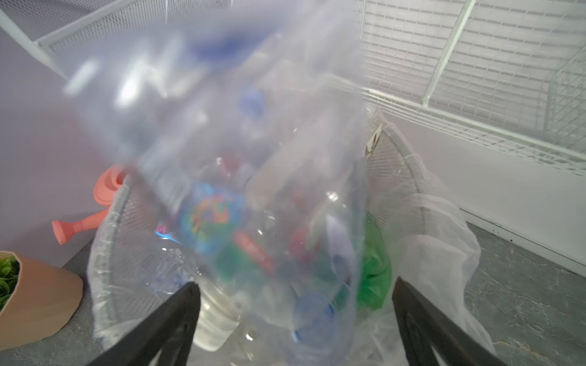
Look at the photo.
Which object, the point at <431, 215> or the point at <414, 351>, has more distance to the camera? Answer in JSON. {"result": "point at <431, 215>"}
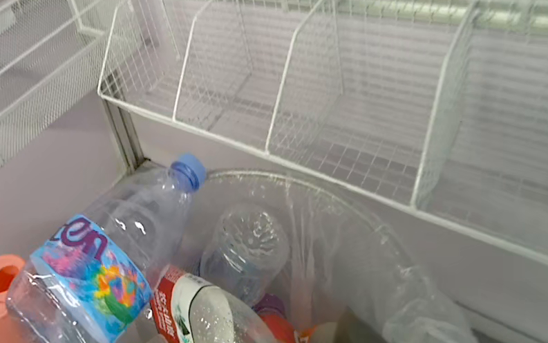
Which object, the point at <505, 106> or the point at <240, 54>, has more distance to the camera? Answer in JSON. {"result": "point at <240, 54>"}
